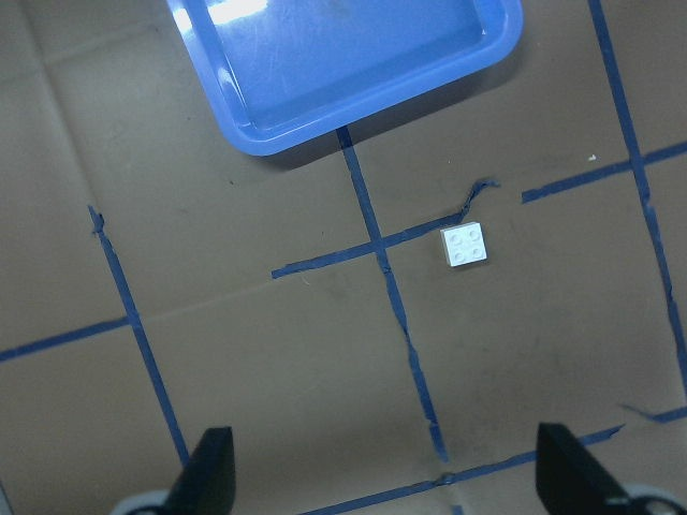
A gripper closing on the white block located at (464,241) needs an opening of about 3 cm.
The actual distance between the white block located at (464,241) and the blue tray located at (292,70) is close to 21 cm.
